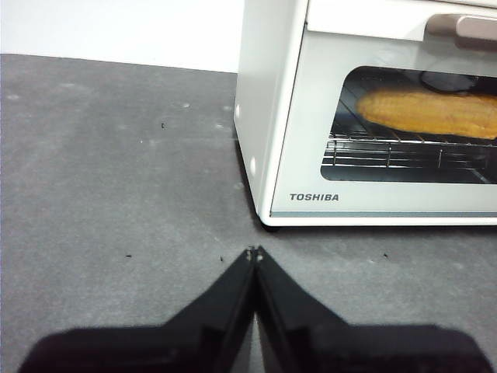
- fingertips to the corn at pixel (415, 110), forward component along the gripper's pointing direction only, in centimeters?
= 15.0
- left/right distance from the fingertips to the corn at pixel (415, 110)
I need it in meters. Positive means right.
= 0.113
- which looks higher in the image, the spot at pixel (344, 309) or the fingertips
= the fingertips
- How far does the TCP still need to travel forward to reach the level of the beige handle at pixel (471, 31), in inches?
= 4.0
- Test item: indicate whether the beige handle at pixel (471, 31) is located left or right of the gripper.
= right
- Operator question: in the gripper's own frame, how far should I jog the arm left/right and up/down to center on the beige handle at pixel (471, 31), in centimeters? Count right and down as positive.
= 11.6, -8.3
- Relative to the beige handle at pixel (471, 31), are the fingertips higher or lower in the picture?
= lower
